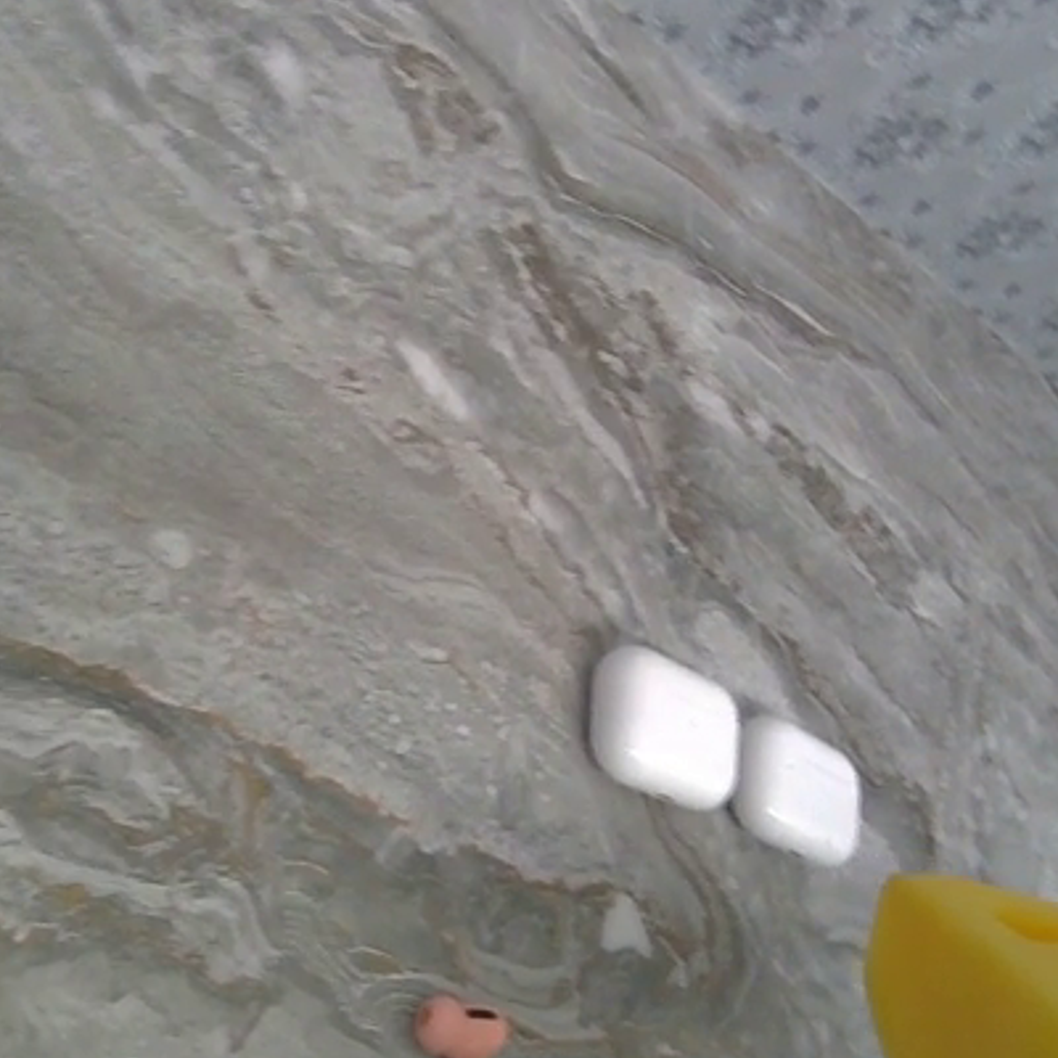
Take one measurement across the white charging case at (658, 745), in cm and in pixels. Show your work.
Real size ≈ 4.2 cm
Edge pixels: (643, 789), (685, 669)
Size in the image = √((685 − 643)² + (789 − 669)²) = 127 px
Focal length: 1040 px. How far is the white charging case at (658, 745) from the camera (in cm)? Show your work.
Distance = focal length × real size / size in the image = 1040 × 4.2 / 127 = 34.4 cm
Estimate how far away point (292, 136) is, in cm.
32.7
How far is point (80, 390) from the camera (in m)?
0.26
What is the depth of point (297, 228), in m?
0.32
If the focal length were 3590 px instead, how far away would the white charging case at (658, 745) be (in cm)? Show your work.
Distance = focal length × real size / size in the image = 3590 × 4.2 / 127 = 118.7 cm
